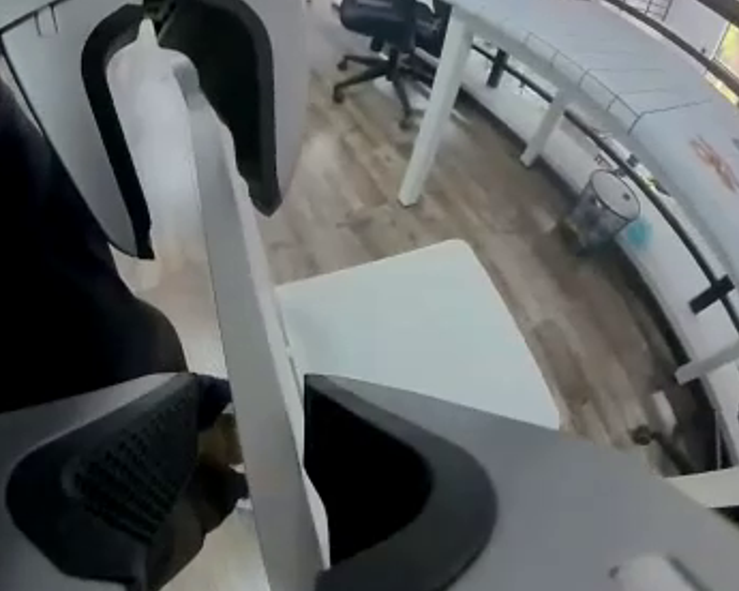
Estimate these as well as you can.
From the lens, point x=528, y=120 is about 147.3 centimetres away.
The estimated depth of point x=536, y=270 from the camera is 119.6 centimetres.
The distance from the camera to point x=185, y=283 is 89.6 centimetres.
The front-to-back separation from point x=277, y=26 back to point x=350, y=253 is 97.9 centimetres.
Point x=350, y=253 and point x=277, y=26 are 98.0 centimetres apart.
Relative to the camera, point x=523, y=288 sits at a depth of 115.2 centimetres.
